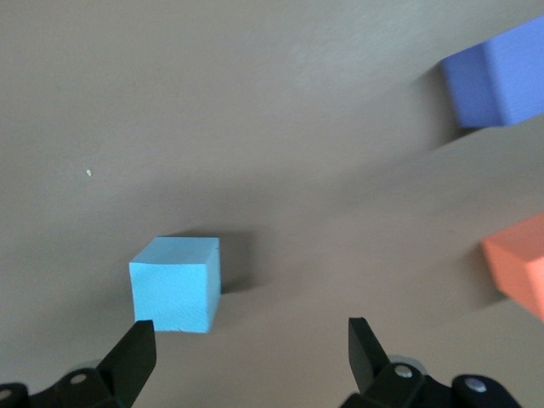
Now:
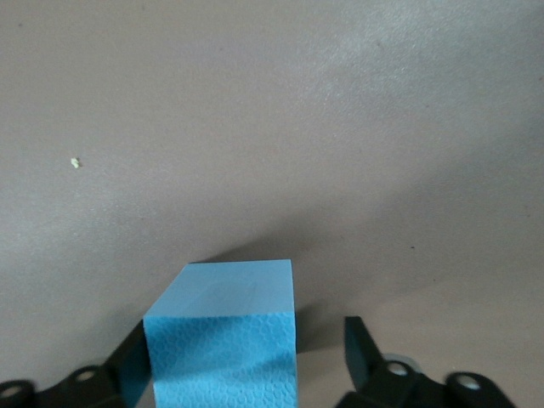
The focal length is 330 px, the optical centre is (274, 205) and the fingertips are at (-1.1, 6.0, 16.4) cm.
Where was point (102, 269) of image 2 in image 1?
[103, 237]
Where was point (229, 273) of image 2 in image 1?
[180, 244]
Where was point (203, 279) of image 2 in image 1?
[164, 246]
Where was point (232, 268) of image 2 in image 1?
[184, 240]
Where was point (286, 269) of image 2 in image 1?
[214, 243]
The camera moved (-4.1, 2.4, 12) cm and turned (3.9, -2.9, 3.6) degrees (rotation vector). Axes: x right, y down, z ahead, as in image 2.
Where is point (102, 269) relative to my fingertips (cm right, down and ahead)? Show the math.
In image 1: (103, 237)
Lens distortion: small, but the point shifts too little to triangulate reliably
Depth by eye ≈ 18.6 cm
Right of the camera = (x - centre x) · depth / focal length = (102 - 274) · 18.6 / 330 = -9.7 cm
Down from the camera = (y - centre y) · depth / focal length = (269 - 205) · 18.6 / 330 = 3.6 cm
From the fingertips = (right, down, depth) - fingertips = (-9.7, 3.6, 18.6) - (-1.1, 6.0, 16.4) = (-8.6, -2.4, 2.2) cm
Is that point where the fingertips would close? no
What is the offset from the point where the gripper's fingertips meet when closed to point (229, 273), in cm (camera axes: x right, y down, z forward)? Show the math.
In image 1: (180, 244)
Lens distortion: small, but the point shifts too little to triangulate reliably
Depth by eye ≈ 16.5 cm
Right of the camera = (x - centre x) · depth / focal length = (229 - 274) · 16.5 / 330 = -2.2 cm
Down from the camera = (y - centre y) · depth / focal length = (273 - 205) · 16.5 / 330 = 3.4 cm
From the fingertips = (right, down, depth) - fingertips = (-2.2, 3.4, 16.5) - (-1.1, 6.0, 16.4) = (-1.1, -2.6, 0.1) cm
Is that point where the fingertips would close? no
